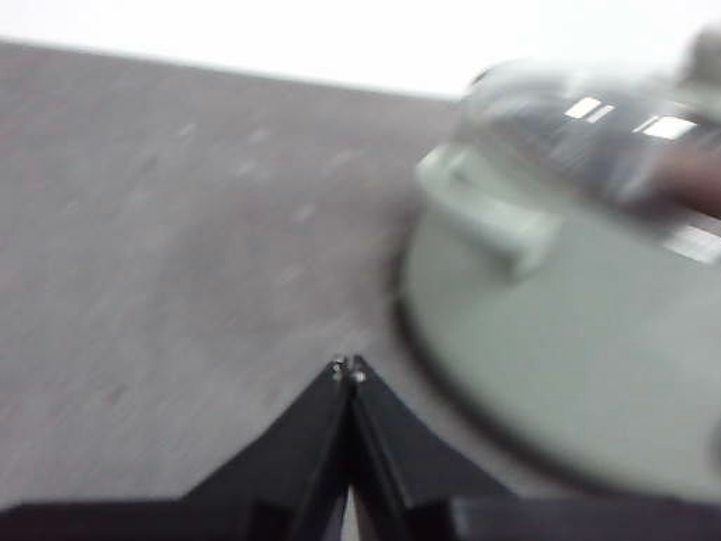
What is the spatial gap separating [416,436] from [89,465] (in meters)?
0.217

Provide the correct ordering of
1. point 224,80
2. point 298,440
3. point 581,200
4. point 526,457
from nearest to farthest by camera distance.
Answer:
point 298,440
point 581,200
point 526,457
point 224,80

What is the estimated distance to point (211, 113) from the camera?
645 millimetres

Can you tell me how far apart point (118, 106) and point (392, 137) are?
11.22 inches

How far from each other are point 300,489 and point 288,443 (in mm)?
12

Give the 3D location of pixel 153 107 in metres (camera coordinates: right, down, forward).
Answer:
(-0.205, -0.162, 0.624)

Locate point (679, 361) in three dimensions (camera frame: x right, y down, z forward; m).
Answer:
(0.124, 0.035, 0.254)

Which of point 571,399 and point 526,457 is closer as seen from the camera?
point 571,399

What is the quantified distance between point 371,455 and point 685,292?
7.61 inches

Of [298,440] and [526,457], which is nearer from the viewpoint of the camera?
[298,440]

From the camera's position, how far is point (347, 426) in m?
0.114

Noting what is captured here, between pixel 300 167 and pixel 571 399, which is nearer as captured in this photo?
pixel 571 399

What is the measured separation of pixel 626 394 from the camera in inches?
10.46

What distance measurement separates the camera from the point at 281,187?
0.535m

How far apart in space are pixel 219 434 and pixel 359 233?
230mm

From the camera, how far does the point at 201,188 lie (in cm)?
50.1

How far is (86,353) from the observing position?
0.320 m

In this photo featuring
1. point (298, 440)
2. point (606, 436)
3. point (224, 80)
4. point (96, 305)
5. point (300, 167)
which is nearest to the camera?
point (298, 440)

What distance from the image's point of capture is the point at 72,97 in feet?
1.978

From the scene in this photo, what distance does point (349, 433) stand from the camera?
115mm

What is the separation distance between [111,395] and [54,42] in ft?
1.786

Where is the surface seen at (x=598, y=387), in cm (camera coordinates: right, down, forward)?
(9.8, 4.8, 27.0)

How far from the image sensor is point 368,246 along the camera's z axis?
18.80 inches
